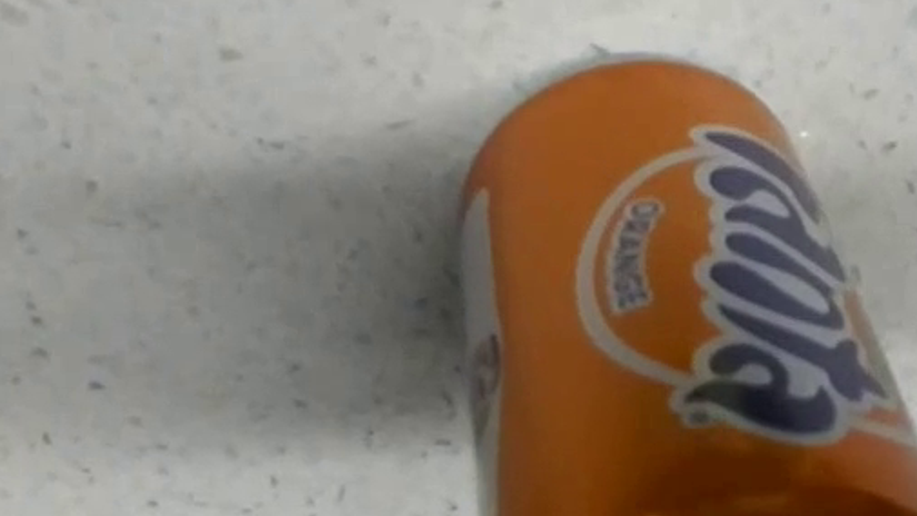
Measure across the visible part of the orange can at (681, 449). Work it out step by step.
Actual size: about 5.3 cm
Edges: (477, 464), (916, 433)
Size in pixels = sqrt((916 - 477)^2 + (464 - 433)^2) = 440 px
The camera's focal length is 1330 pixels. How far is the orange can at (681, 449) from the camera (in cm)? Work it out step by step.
Distance = focal length * actual size / size in pixels = 1330 * 5.3 / 440 = 16.0 cm
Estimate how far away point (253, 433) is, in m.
0.256
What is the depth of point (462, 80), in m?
0.208
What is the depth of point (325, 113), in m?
0.210
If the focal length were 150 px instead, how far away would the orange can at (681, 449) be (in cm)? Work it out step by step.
Distance = focal length * actual size / size in pixels = 150 * 5.3 / 440 = 1.8 cm
